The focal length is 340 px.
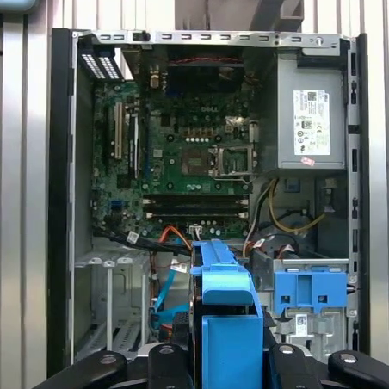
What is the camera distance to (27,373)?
54.0 centimetres

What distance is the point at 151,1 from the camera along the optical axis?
1.847 ft

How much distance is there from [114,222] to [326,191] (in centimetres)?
30.6

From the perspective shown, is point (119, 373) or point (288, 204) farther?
point (288, 204)

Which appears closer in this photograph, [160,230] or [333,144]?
[333,144]

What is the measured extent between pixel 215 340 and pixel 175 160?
17.07 inches

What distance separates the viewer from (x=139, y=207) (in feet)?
1.738

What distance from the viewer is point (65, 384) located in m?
0.093

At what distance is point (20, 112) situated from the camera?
553mm

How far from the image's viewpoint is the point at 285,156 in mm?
397

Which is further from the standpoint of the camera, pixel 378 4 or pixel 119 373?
pixel 378 4

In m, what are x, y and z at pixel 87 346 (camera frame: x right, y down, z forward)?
(-0.138, 0.195, 0.436)

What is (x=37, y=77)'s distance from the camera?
21.85 inches

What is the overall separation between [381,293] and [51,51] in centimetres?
59.2

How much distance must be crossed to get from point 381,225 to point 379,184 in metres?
0.067

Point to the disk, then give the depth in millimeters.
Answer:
(225, 321), 117 millimeters

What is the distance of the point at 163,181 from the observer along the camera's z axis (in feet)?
1.751

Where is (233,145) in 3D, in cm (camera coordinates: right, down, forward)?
(6.1, -7.7, 53.5)
